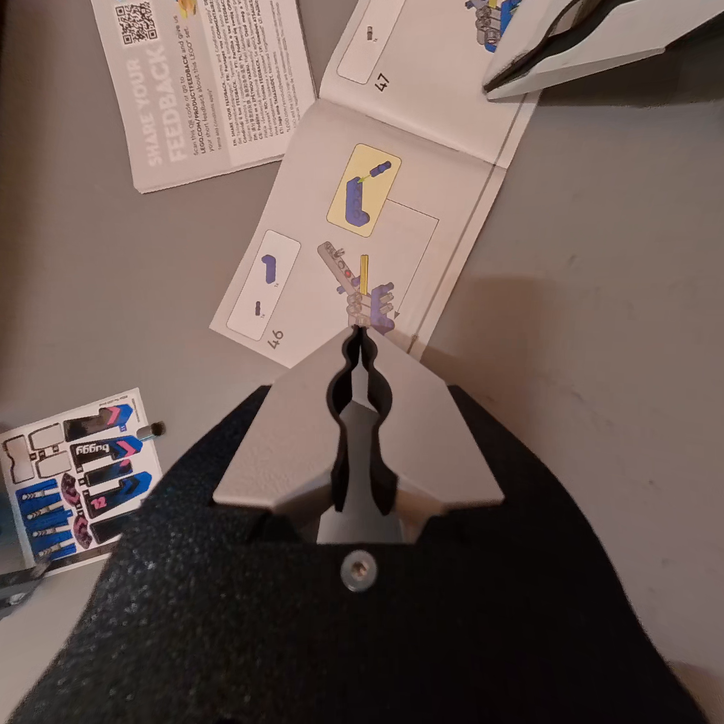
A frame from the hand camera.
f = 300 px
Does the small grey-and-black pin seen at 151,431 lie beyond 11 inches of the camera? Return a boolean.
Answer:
False
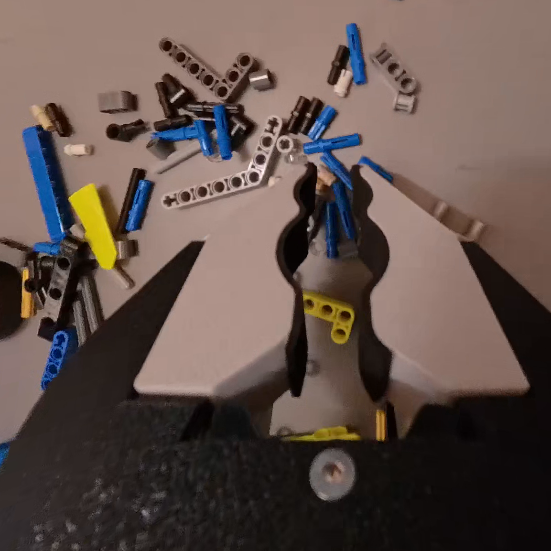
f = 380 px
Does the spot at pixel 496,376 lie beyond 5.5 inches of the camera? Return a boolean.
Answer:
False
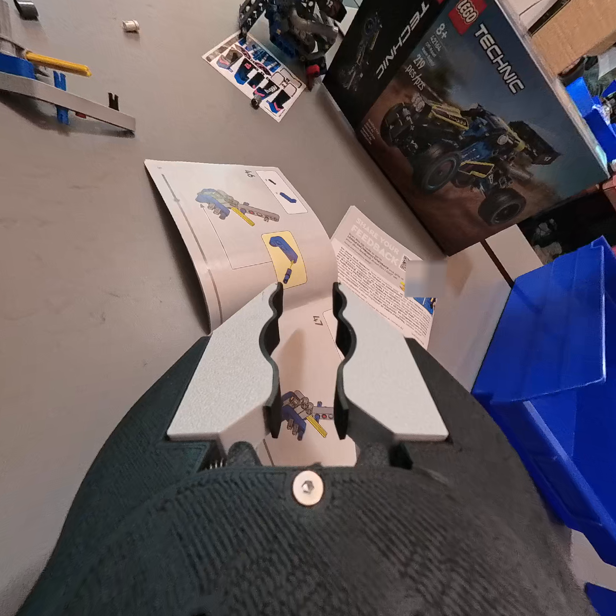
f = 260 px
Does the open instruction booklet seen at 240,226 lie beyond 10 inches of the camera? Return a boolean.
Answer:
False
